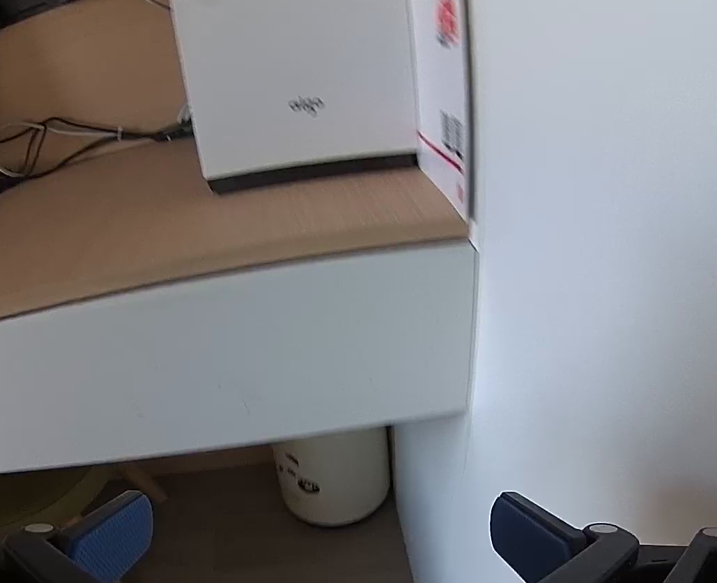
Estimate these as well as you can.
Q1. What is the distance between the camera and pixel (685, 97)?
a. 0.09 metres
b. 0.14 metres
c. 0.06 metres
d. 0.04 metres
A1. b. 0.14 metres

Q2. What is the distance between the camera and pixel (489, 168)?
a. 0.70 metres
b. 0.16 metres
c. 1.44 metres
d. 0.34 metres
A2. d. 0.34 metres

Q3. What is the distance between the camera and pixel (515, 231)?
a. 0.31 metres
b. 0.50 metres
A3. a. 0.31 metres

Q4. What is the distance between the camera and pixel (214, 204)?
a. 0.46 metres
b. 0.66 metres
A4. a. 0.46 metres

